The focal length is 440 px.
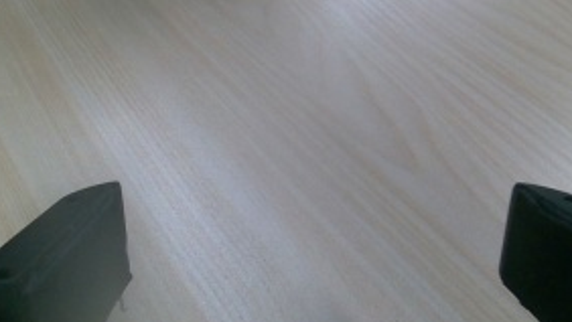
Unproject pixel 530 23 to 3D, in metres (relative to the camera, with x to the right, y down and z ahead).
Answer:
(0.139, -0.078, 0.255)

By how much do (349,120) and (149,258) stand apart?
103 millimetres

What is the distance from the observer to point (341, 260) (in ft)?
0.529

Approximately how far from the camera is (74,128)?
0.176 metres

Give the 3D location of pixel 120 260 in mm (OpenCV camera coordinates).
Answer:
(-35, 21, 91)

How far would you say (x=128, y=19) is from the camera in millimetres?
214

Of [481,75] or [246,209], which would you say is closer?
[246,209]

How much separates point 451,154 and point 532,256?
11.5 centimetres

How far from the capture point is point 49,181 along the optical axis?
0.532ft

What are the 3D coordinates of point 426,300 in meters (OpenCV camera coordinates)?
(0.050, 0.050, 0.158)

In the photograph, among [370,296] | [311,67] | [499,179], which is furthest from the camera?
[311,67]

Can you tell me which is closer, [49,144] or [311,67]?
[49,144]

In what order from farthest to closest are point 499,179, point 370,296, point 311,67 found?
point 311,67
point 499,179
point 370,296

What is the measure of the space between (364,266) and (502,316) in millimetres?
52

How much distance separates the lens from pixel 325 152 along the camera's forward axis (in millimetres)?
186

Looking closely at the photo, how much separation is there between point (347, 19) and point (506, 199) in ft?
0.392

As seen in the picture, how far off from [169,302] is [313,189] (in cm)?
6.9

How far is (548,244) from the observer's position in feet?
0.264

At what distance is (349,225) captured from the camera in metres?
0.170

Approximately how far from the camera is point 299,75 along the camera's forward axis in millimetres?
208

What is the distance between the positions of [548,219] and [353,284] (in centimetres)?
8.7

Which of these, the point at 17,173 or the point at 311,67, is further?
the point at 311,67

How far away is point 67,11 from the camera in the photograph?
0.693 feet
